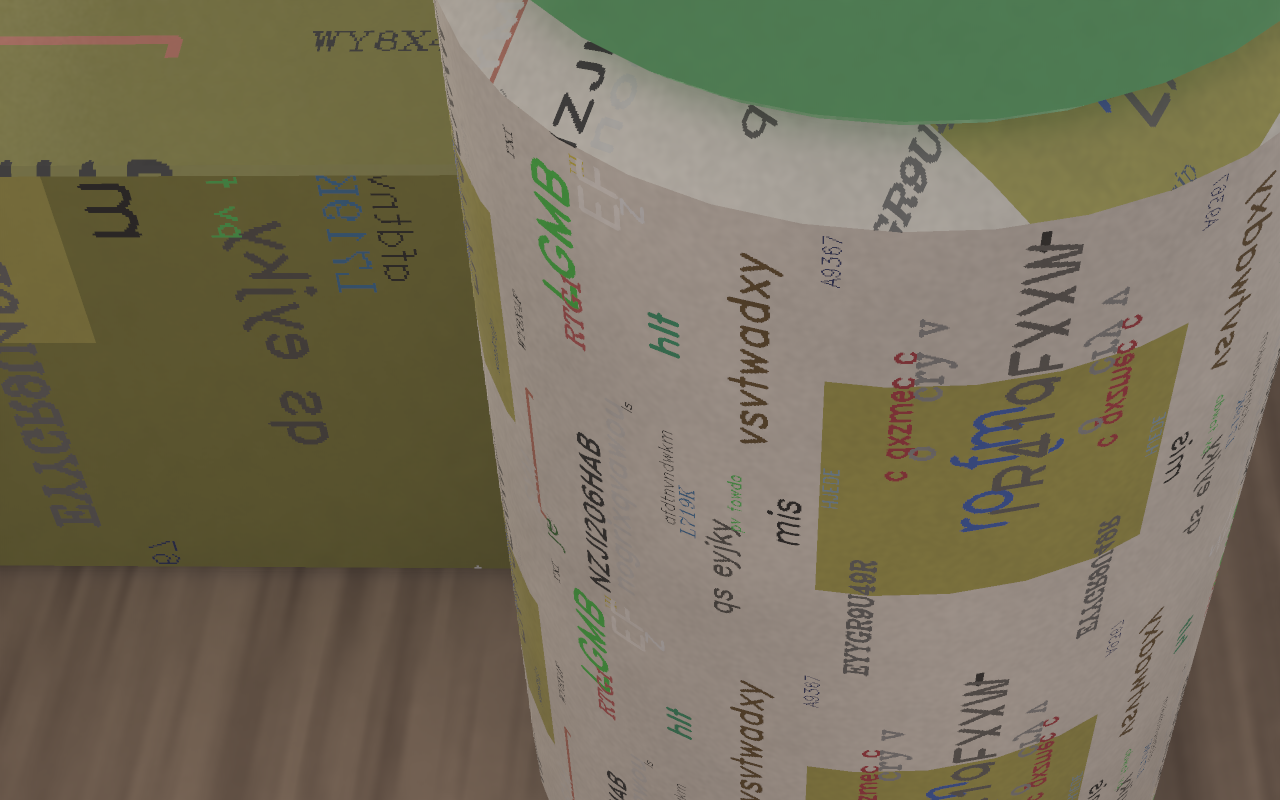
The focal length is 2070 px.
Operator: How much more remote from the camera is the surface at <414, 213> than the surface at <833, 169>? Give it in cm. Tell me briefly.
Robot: 8.1 centimetres, approximately.
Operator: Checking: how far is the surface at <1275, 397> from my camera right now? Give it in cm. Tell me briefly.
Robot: Looks like 28.1 centimetres.
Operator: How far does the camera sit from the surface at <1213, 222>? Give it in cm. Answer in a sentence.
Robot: I'd estimate 14.4 centimetres.
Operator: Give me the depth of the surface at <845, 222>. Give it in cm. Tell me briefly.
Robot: 13.7 centimetres.
